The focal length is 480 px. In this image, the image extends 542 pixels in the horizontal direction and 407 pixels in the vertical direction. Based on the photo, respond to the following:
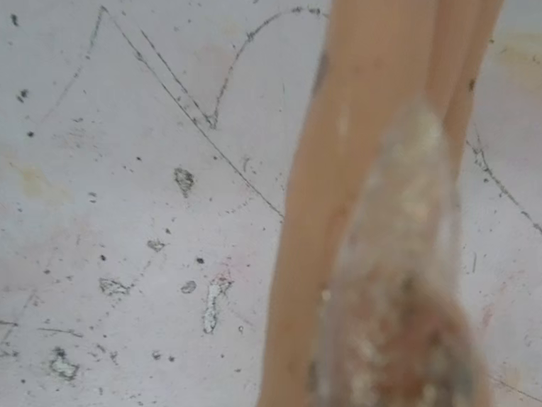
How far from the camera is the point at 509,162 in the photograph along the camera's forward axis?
0.19 meters

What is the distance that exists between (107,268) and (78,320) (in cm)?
2.4

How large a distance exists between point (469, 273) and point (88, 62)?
0.17 meters

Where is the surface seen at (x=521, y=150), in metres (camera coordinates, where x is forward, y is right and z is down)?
(0.189, 0.104, -0.020)

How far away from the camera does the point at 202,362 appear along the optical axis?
201mm

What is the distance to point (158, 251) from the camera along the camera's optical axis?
0.666 ft

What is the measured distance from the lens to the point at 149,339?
203mm

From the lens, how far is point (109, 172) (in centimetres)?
20.4

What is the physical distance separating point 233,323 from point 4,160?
0.11 m

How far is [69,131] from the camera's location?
0.21m

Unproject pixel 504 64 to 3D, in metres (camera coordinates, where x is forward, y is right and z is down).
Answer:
(0.190, 0.095, -0.051)

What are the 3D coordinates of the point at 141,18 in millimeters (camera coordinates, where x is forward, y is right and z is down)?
(203, -47, -64)

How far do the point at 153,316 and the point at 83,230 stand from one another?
0.04m

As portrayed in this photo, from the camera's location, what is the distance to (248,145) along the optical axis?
0.20 m

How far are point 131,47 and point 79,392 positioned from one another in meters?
0.13

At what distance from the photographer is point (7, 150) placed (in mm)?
208

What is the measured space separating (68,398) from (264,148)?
128mm

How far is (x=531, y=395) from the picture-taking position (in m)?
0.19
